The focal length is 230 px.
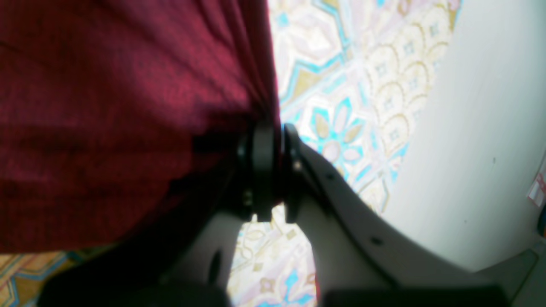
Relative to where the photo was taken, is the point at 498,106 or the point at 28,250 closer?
the point at 28,250

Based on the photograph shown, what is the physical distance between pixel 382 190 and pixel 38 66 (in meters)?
0.23

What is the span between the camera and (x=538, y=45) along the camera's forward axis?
27.1cm

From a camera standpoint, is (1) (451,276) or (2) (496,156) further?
(2) (496,156)

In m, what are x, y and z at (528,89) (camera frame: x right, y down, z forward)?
(0.326, -0.083, 0.292)

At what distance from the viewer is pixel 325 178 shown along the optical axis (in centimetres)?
7.8

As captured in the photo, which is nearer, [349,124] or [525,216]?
[349,124]

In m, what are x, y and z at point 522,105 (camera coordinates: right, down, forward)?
(0.324, -0.063, 0.297)

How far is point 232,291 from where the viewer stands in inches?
6.47

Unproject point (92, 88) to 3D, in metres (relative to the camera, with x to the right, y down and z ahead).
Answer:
(-0.069, -0.025, 0.089)

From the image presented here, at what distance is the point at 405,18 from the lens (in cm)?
16.3

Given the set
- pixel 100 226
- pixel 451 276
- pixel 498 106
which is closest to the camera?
pixel 451 276

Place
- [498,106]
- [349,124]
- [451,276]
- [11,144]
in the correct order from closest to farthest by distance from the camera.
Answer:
[451,276], [11,144], [349,124], [498,106]

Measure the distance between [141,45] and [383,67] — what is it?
0.501 feet

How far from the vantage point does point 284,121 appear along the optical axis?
14.4 centimetres

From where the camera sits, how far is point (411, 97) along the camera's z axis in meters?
0.19

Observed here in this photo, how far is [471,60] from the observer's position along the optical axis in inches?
8.44

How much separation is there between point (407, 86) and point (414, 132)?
0.144ft

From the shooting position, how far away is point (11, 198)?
0.284 ft

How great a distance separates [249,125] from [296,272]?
0.13 m

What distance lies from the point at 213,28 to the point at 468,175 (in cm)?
33.0

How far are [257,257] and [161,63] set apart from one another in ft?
0.45

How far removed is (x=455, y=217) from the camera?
0.30 metres
